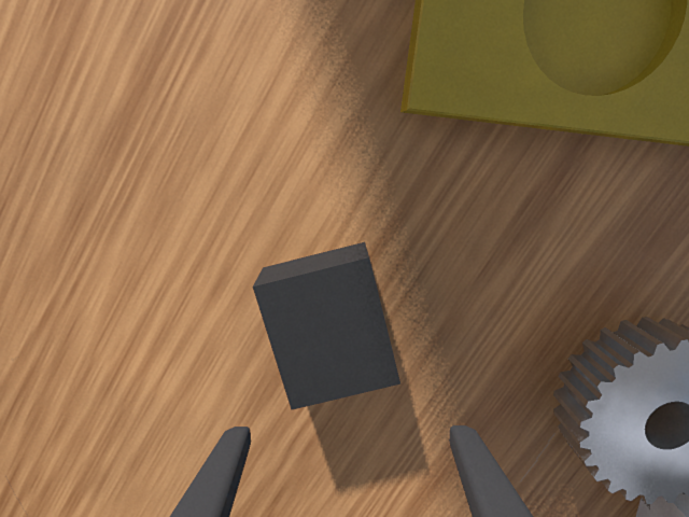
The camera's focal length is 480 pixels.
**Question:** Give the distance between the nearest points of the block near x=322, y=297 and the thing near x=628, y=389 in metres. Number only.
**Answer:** 0.052

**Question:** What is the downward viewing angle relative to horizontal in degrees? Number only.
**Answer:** 76

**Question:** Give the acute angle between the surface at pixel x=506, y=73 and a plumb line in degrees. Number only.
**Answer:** 90

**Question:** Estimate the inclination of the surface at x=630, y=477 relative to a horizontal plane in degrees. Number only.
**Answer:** 0

